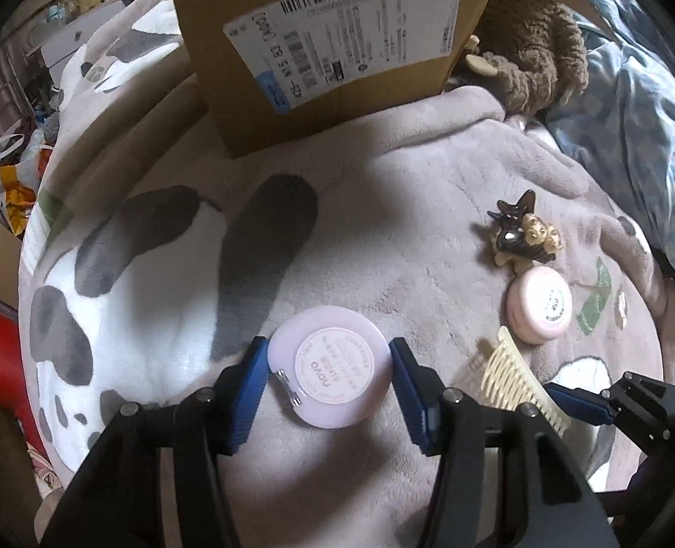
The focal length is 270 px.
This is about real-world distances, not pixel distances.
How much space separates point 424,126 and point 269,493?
9.83 inches

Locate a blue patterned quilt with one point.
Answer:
[626, 120]

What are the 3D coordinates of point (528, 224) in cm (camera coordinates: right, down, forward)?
(11.5, -2.9, 13.2)

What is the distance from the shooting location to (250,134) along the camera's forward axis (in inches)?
5.95

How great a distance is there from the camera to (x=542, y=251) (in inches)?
5.42

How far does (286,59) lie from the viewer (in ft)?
0.35

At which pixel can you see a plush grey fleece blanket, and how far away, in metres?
[383, 235], 0.151 metres

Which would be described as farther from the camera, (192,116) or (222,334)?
(192,116)

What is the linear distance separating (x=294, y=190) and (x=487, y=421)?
147 millimetres

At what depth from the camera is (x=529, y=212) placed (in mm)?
143

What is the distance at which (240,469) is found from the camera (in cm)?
10.9

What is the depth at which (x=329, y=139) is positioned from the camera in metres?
0.17

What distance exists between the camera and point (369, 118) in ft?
0.55

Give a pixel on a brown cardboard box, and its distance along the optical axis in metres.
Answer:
(321, 71), 0.125 metres

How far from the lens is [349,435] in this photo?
0.12m

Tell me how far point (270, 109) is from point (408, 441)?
0.669 feet

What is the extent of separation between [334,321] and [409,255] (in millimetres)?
60

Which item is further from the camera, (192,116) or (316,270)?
(192,116)

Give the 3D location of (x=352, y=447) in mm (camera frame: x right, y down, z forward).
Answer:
(8, 88, 118)

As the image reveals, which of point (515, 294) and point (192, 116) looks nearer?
point (515, 294)
